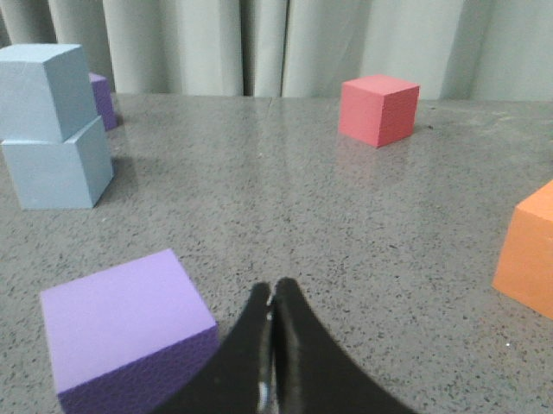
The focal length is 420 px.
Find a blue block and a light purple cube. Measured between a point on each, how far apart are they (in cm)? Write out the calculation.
Blue block: at (47, 98), depth: about 31.9 cm
Light purple cube: at (131, 327), depth: about 17.5 cm
Offset in the image plane: about 16.8 cm
Depth offset = 31.9 - 17.5 = 14.4 cm
Total distance = sqrt(offset in the image plane^2 + depth offset^2) = sqrt(16.8^2 + 14.4^2) = 22.1 cm
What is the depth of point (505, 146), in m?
0.474
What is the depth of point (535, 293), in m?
0.258
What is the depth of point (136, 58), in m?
0.635
